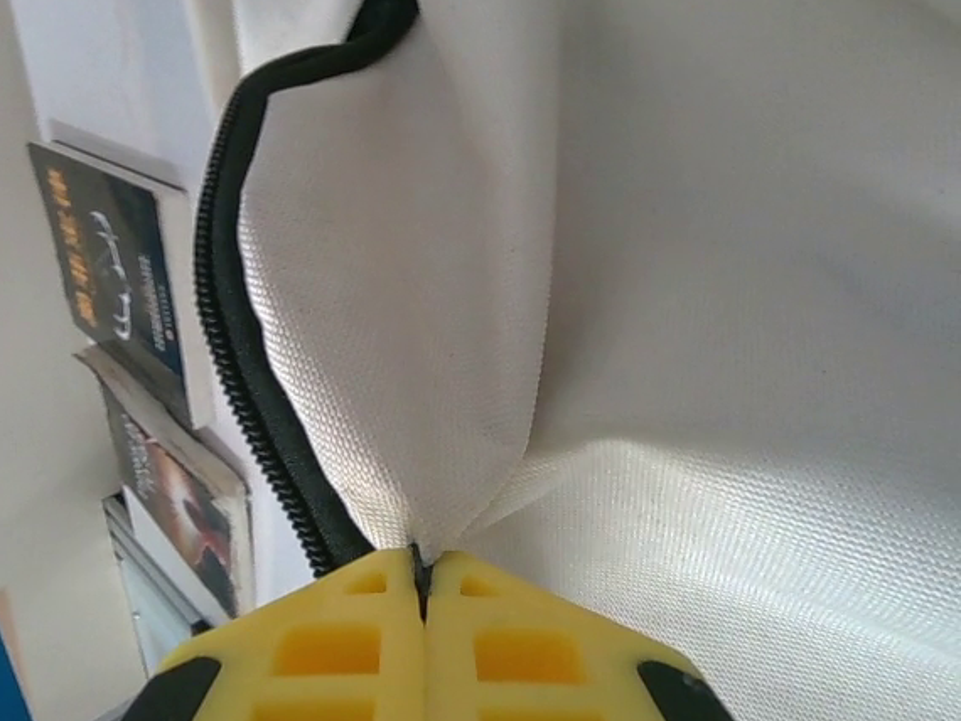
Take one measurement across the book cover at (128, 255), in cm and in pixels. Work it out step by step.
Actual size ~ 15.7 cm
Edge pixels: (105, 161), (166, 405)
Size in pixels = sqrt((166 - 105)**2 + (405 - 161)**2) = 252 px
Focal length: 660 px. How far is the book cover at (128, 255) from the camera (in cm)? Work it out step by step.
Depth = focal length * actual size / size in pixels = 660 * 15.7 / 252 = 41.1 cm
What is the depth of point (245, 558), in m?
0.436
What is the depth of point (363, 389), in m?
0.102
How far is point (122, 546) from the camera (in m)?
0.703
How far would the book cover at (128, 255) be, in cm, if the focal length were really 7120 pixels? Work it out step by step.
Depth = focal length * actual size / size in pixels = 7120 * 15.7 / 252 = 443.6 cm
